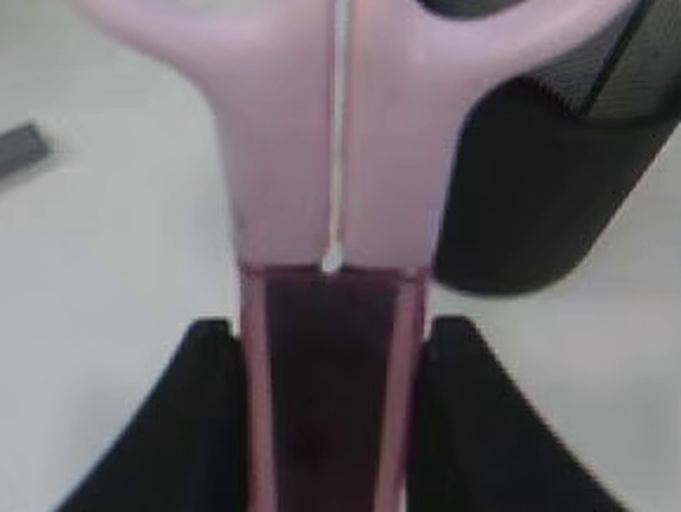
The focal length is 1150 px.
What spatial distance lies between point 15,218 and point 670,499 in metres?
0.208

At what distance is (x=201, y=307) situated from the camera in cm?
34.8

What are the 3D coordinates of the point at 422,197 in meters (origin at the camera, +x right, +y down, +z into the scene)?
(0.008, -0.005, 0.105)

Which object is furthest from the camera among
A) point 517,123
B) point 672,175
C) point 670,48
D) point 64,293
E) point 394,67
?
point 672,175

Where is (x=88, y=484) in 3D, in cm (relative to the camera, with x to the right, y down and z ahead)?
(-1.9, 1.7, 8.9)

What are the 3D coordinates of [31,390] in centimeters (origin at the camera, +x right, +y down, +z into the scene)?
(-8.7, 3.7, 33.3)

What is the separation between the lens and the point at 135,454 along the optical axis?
9.3 centimetres

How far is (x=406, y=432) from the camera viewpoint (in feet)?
0.394

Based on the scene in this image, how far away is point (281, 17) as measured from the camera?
9.5 cm

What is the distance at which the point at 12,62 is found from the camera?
377mm

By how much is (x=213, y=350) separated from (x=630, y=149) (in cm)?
19.4

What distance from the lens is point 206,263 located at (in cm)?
35.4

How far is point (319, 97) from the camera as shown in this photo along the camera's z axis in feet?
0.327

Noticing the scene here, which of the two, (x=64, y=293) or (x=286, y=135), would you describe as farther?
(x=64, y=293)

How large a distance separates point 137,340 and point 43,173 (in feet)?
0.208

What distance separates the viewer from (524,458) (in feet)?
0.300

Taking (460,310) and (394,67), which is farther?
(460,310)

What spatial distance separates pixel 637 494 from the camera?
340 mm

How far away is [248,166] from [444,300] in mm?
261

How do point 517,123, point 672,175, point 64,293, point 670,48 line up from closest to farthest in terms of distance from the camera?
point 517,123 < point 670,48 < point 64,293 < point 672,175

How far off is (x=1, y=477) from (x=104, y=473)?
24.8 cm

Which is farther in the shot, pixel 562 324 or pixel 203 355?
pixel 562 324

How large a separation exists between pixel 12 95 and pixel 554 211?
0.179 meters
